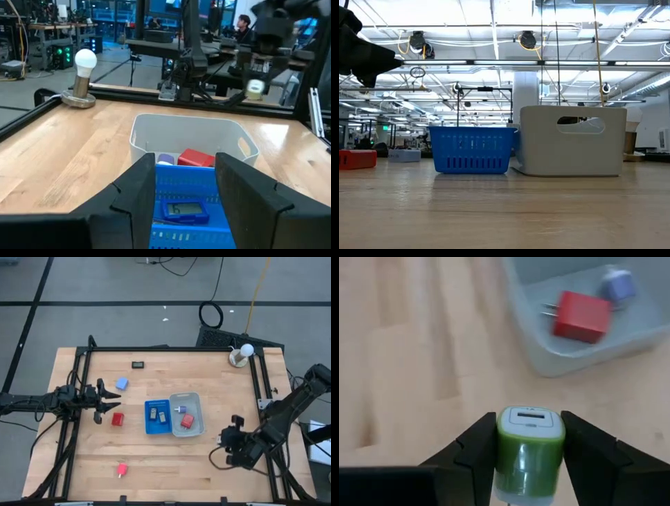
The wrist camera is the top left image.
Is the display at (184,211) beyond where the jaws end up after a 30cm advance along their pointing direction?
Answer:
No
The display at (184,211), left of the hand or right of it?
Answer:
Right
